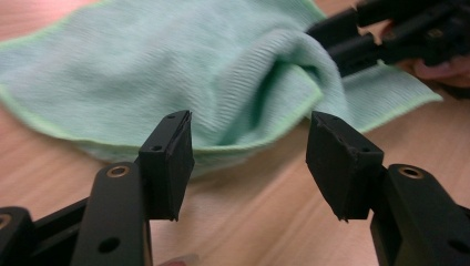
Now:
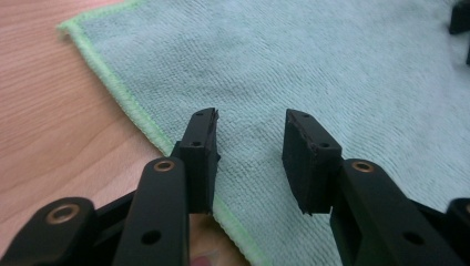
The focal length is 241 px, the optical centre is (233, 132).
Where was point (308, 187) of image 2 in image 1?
on the gripper
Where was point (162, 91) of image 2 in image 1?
[57, 104]
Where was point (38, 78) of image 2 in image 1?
out of view
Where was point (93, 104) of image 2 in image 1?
out of view
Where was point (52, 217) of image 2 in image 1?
on the gripper
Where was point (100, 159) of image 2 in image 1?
out of view
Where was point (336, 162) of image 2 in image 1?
on the gripper
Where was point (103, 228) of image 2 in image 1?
on the gripper
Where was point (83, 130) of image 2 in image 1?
out of view
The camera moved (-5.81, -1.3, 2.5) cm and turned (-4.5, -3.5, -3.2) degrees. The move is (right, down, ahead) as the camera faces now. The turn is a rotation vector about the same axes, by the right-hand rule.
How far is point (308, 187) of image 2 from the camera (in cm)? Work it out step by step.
Same point in image 1: it moves with the camera, so can't triangulate
Depth ≈ 7.4 cm
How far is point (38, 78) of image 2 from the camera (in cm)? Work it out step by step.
Same point in image 1: out of view, so can't triangulate
Depth ≈ 11.6 cm
